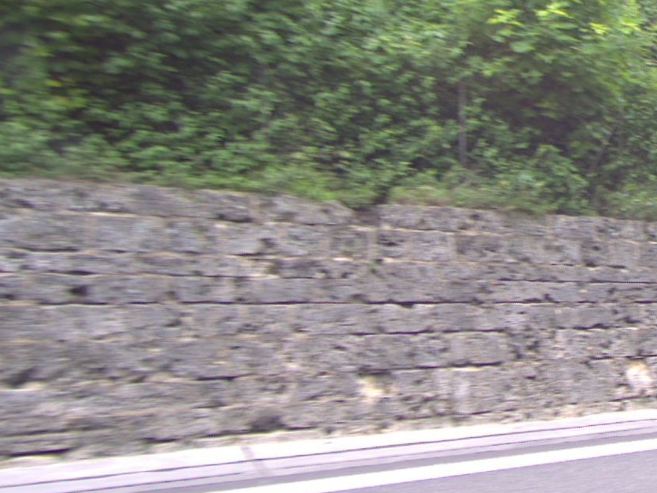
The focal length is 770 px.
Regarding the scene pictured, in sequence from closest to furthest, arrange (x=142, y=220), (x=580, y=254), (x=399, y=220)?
(x=142, y=220), (x=399, y=220), (x=580, y=254)

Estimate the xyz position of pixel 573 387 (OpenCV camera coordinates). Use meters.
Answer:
(2.46, 1.37, 7.50)

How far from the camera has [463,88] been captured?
339 inches

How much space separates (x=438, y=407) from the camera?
6936 millimetres

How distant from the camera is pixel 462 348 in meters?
7.11

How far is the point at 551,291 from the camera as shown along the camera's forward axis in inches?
304

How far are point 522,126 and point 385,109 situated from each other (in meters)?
1.67

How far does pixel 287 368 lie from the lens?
661 cm

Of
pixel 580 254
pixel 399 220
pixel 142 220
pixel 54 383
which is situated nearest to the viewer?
pixel 54 383

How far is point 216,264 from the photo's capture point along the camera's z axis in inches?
259

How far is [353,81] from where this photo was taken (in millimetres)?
7590

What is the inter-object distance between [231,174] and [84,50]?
4.83 feet

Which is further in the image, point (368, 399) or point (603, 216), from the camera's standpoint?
point (603, 216)

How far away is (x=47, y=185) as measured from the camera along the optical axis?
6319 millimetres

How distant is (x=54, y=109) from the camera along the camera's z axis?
6719mm

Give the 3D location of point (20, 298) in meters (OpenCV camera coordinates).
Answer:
(-2.16, 0.36, 6.13)

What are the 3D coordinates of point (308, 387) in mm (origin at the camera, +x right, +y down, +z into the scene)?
(-153, 1125, 6569)

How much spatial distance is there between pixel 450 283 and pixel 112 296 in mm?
2930

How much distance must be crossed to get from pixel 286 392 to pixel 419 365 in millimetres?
1268

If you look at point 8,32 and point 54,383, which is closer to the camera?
point 54,383

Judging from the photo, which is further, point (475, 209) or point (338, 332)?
point (475, 209)

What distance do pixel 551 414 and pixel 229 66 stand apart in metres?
4.47

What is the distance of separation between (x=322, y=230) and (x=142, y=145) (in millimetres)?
1758
